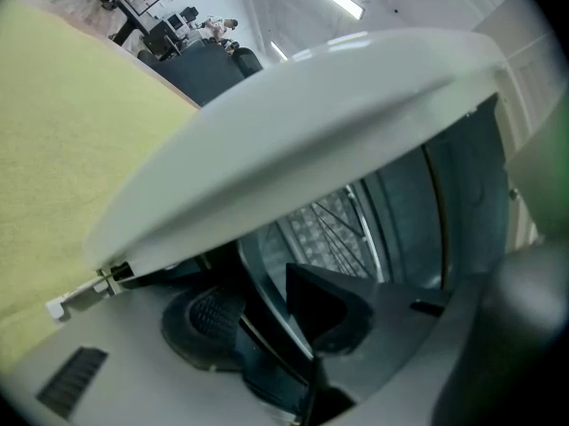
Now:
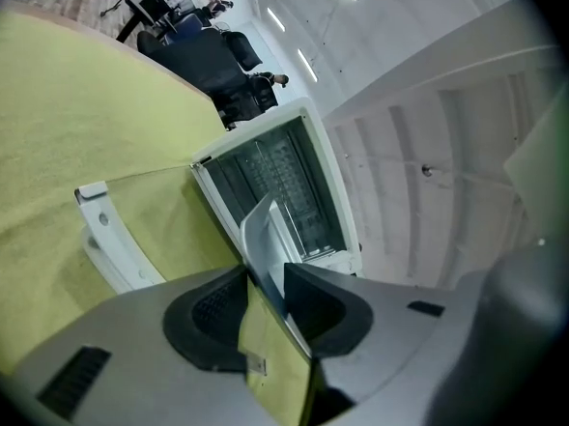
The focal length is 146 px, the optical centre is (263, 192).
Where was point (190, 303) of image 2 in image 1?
on the gripper
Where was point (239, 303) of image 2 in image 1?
on the gripper
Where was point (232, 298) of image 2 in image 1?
on the gripper
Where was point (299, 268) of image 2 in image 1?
on the gripper
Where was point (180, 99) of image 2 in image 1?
[142, 97]
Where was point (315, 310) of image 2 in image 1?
on the gripper
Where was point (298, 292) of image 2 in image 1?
on the gripper
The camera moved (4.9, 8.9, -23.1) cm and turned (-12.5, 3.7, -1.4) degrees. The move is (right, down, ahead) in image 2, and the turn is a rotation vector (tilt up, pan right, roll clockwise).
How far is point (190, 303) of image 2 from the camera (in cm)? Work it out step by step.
In image 1: it moves with the camera, so can't triangulate
Depth by eye ≈ 4.8 cm
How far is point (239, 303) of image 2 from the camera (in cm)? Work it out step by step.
In image 1: it moves with the camera, so can't triangulate
Depth by eye ≈ 8.1 cm
